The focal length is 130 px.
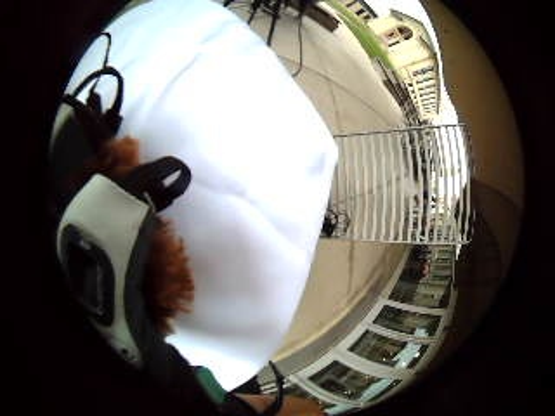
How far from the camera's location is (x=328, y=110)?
4.042ft

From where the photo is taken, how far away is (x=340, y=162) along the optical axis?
1.256 meters

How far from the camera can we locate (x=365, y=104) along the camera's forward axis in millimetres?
1687

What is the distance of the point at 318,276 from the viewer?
123.2 centimetres

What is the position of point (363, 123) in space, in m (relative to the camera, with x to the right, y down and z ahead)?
(1.234, -1.158, 1.595)

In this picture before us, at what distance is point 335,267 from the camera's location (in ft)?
4.541

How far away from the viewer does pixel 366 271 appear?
5.986 feet

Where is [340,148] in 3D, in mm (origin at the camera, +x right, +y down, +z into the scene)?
(628, -555, 1264)

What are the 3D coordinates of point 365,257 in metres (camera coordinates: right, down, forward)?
(1.337, 0.920, 1.773)

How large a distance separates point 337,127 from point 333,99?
41.9cm

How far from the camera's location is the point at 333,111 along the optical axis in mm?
1272

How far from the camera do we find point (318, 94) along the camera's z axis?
1.164 metres

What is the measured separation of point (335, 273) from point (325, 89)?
223.9cm

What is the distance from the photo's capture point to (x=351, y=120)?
1.437 metres
